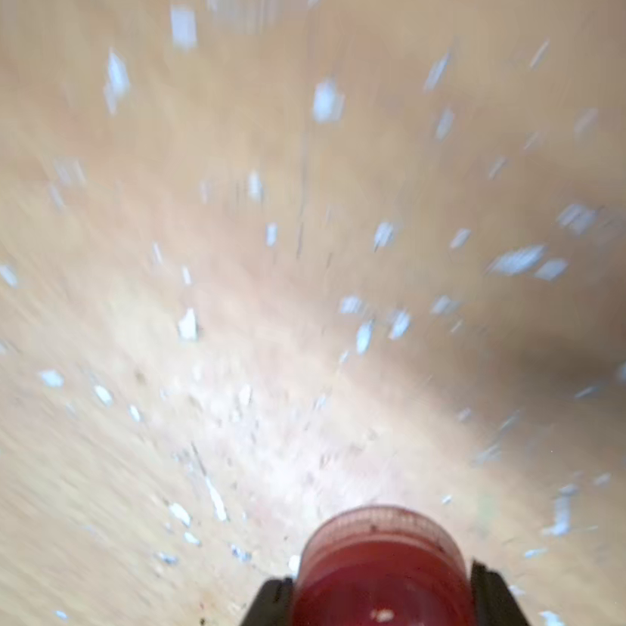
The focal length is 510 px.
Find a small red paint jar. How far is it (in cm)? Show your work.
Pixel: (383, 619)
Edge pixels: (292, 607), (473, 607)
Size in pixels = 473 − 292 = 181 px
Physical size ≈ 2.9 cm
Depth = focal length × physical size ÷ size in pixels = 510 × 2.9 ÷ 181 = 8.2 cm
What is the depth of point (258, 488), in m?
0.172
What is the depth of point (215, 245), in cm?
16.4
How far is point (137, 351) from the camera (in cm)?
17.1
